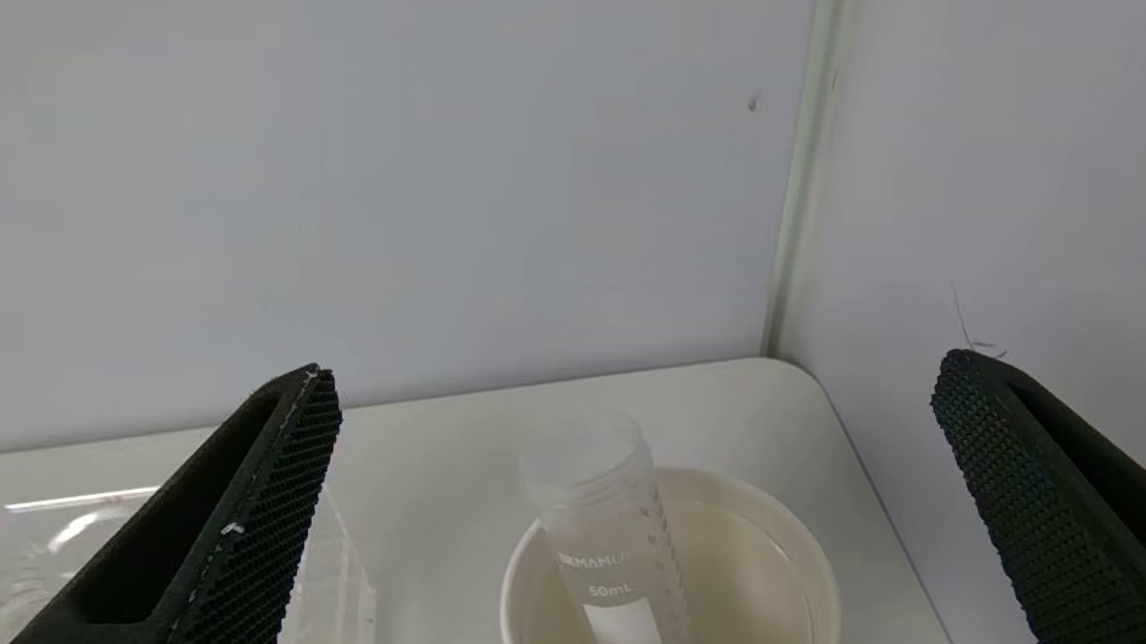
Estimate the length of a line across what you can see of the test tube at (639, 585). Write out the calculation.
Physical span ≈ 2.6 cm
Edges: (582, 609), (678, 570)
Apparent span = √((678 - 582)² + (609 - 570)²) = 104 px
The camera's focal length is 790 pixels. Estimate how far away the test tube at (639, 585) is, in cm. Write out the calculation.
Distance = focal length × physical span / apparent span = 790 × 2.6 / 104 = 19.8 cm
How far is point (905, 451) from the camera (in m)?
0.277
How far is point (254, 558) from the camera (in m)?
0.094
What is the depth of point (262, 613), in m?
0.097
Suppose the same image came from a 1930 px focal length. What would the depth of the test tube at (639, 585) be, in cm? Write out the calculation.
Distance = focal length × physical span / apparent span = 1930 × 2.6 / 104 = 48.2 cm
